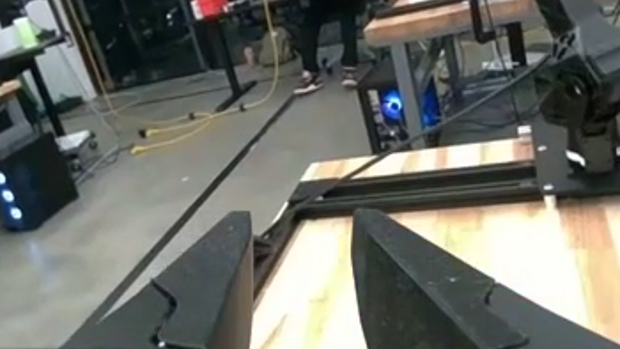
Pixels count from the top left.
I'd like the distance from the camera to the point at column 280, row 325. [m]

0.602 meters

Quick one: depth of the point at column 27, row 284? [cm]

282.4 centimeters

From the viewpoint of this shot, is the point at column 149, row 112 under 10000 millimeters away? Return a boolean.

true

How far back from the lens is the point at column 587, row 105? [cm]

61.9 centimeters

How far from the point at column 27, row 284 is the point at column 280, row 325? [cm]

266.1 centimeters

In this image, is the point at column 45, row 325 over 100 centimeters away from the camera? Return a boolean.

true

